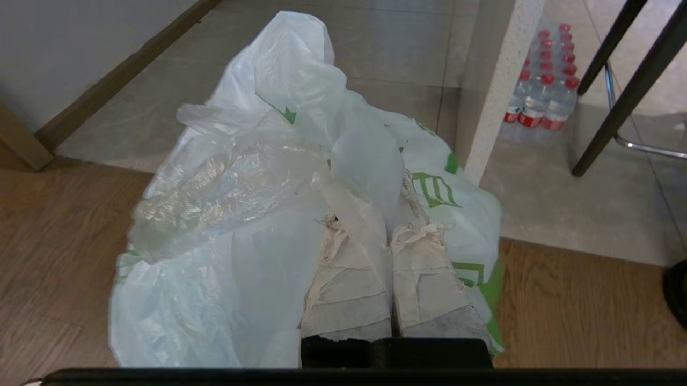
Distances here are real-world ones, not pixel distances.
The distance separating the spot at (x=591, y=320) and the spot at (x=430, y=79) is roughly 95 cm.
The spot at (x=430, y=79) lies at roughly 132 cm from the camera.
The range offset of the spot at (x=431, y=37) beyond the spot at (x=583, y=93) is 33 cm.
